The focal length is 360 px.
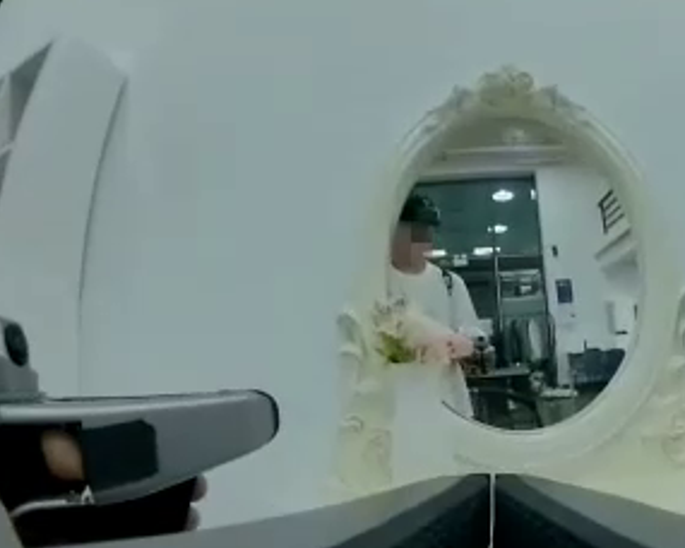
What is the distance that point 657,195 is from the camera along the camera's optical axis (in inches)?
17.79

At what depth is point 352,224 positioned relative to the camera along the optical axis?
656 millimetres

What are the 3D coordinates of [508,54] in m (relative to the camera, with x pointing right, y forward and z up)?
(0.283, 0.607, 0.441)

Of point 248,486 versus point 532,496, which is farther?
point 248,486

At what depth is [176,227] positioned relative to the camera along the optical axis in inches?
32.13

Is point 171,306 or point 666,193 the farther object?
point 171,306

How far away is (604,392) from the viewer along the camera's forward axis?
0.458m

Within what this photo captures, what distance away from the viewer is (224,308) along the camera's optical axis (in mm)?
725

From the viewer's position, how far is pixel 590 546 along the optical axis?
0.047 metres

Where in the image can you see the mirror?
(515, 287)

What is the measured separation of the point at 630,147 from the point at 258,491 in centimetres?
92.8

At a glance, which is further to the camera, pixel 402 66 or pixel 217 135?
pixel 217 135

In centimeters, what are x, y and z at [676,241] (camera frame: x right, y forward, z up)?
(53.6, 42.7, 7.0)

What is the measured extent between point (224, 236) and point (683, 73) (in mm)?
1001

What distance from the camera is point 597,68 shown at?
1.771 ft

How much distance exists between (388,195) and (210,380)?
0.472 metres

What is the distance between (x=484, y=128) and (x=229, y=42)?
698 millimetres

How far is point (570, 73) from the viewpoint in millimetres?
554
